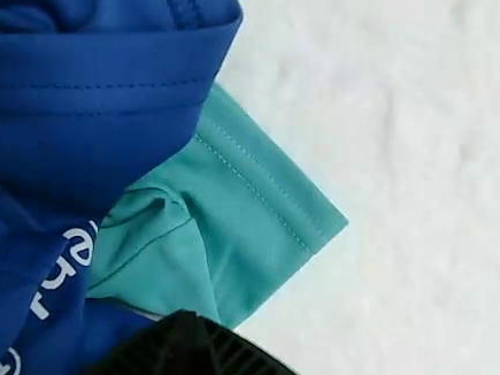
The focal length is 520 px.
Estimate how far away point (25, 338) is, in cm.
14.7
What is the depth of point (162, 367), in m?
0.109
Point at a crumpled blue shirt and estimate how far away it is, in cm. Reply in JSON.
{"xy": [4, 128], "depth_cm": 12.7}
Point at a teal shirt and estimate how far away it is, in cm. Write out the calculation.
Pixel: (240, 226)
Edges: (126, 303), (283, 152)
Apparent span = √((283 - 126)² + (303 - 152)²) = 218 px
Physical span ≈ 7.5 cm
Distance from the camera = focal length × physical span / apparent span = 520 × 7.5 / 218 = 17.9 cm
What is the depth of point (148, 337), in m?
0.120
